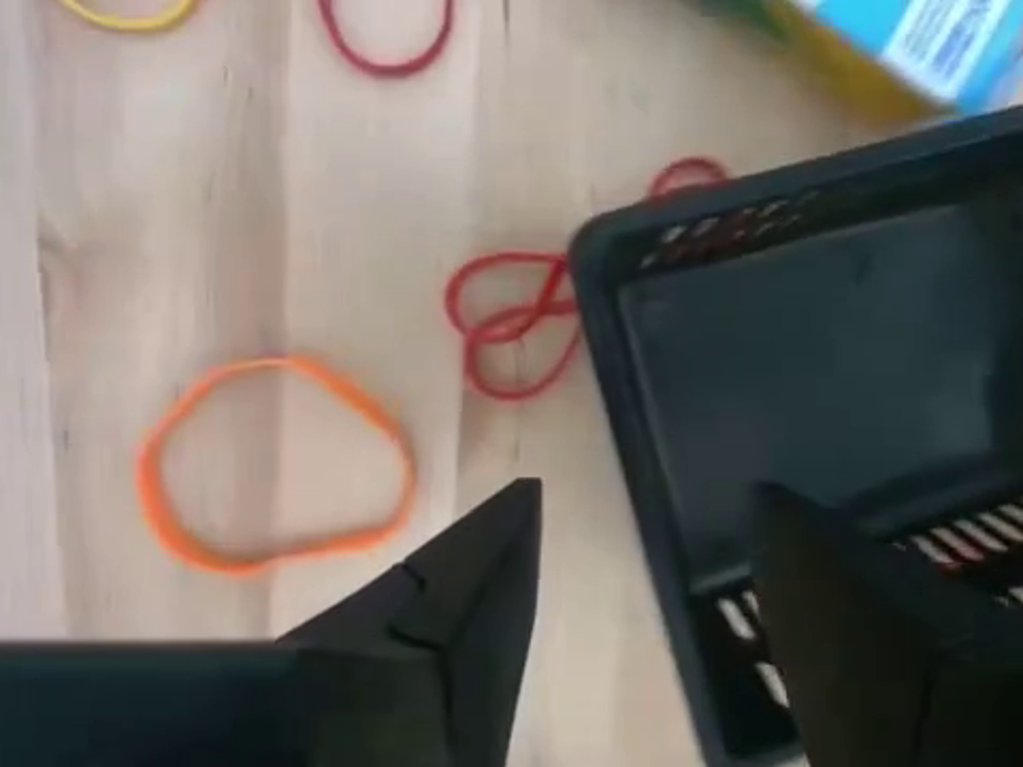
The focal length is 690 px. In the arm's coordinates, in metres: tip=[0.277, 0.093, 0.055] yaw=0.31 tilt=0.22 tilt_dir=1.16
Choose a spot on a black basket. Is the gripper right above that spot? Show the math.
Black basket: pixel (936, 329)
Going straight down, the gripper lands at: (641, 475)
Gap right in the image ≈ 0.092 m
Gap up in the image ≈ 0.019 m
Image right, in the arm's axes = (cos(yaw), sin(yaw)) = (cos(0.31), sin(0.31)) = (0.952, 0.305)
Image up, in the arm's axes = (-sin(yaw), cos(yaw)) = (-0.305, 0.952)
Move = gap right × image right + gap up × image up = 0.092 × (0.952, 0.305) + 0.019 × (-0.305, 0.952) = (0.082, 0.046) m
Target = tip + move = (0.277, 0.093) + (0.082, 0.046) = (0.359, 0.139) m
Length of the move = √(0.082² + 0.046²) = 0.094 m
Lined up (within 0.02 m)? 0.094 ≥ 0.02, so no
